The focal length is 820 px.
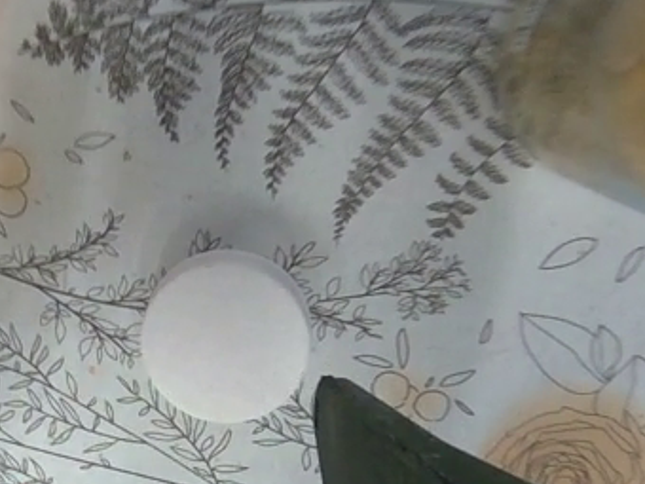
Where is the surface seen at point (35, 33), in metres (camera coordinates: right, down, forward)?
(-0.065, -0.047, 0.179)

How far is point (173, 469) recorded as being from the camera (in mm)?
205

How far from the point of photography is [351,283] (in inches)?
7.74

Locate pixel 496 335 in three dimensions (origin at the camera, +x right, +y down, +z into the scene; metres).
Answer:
(0.039, 0.022, 0.201)

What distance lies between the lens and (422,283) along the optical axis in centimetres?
19.8

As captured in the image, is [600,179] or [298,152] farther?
[298,152]

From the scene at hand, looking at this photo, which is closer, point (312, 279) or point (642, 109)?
point (642, 109)

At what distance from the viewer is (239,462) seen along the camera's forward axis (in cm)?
20.6

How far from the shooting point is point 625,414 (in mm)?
207

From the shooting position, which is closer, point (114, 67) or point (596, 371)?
point (114, 67)

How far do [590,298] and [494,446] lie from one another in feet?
0.14

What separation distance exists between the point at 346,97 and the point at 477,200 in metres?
0.04

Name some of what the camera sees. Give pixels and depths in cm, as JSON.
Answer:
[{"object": "white round disc", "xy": [224, 331], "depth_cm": 18.6}]

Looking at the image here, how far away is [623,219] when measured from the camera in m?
0.20

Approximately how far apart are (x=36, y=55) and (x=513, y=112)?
0.337 feet

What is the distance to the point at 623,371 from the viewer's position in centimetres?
20.5

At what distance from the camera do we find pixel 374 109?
188 millimetres

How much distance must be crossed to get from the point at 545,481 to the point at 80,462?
0.12 metres
